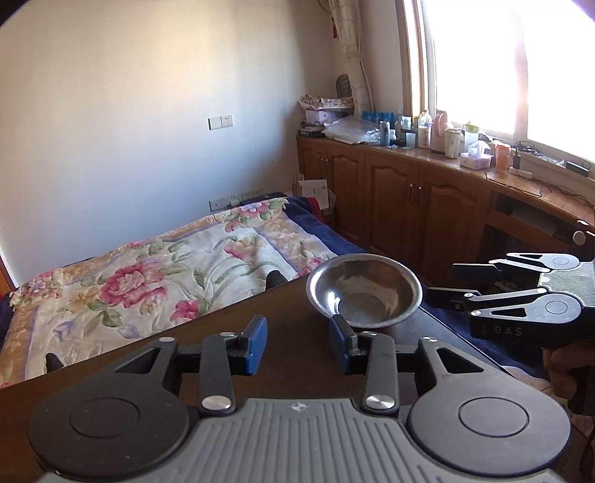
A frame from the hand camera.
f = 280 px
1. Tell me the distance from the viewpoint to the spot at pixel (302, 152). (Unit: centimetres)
Estimated at 197.2 centimetres.
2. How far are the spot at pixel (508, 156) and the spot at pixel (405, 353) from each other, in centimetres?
Around 129.9 centimetres.
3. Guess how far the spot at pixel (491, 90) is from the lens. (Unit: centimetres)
It's about 101.3 centimetres away.
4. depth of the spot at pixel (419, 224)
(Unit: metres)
It's about 1.250 metres away.
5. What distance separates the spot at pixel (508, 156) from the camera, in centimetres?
91.2 centimetres or so.
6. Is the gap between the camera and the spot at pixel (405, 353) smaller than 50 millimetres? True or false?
false
